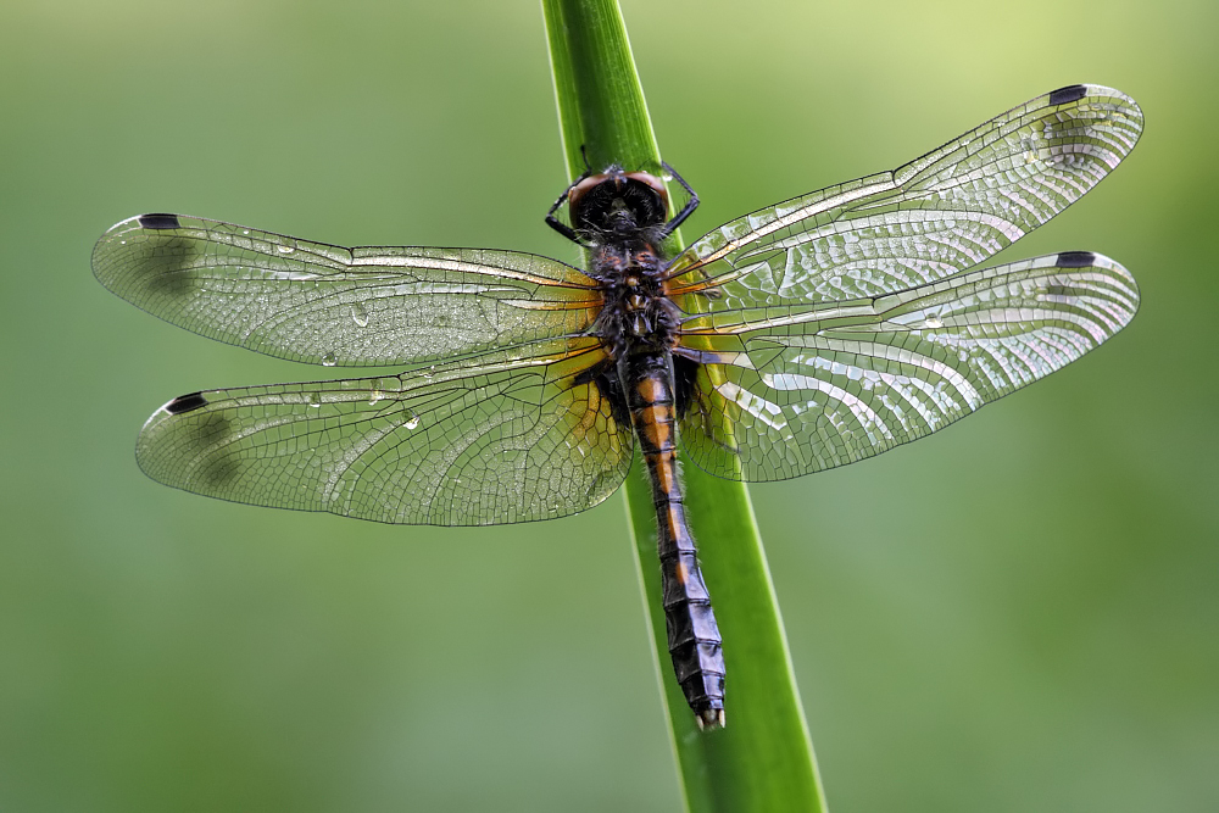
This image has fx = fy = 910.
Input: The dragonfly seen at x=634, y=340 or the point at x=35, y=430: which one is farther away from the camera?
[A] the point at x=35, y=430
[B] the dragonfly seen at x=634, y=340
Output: A
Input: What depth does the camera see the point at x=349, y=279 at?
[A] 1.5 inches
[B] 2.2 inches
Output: B
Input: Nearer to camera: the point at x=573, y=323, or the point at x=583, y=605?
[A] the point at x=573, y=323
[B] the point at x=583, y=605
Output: A
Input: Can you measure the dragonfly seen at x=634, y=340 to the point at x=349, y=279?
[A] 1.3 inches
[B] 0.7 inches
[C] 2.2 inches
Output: B
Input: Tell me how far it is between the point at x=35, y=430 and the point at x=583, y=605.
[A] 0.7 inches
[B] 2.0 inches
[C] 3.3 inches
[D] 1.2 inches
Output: B
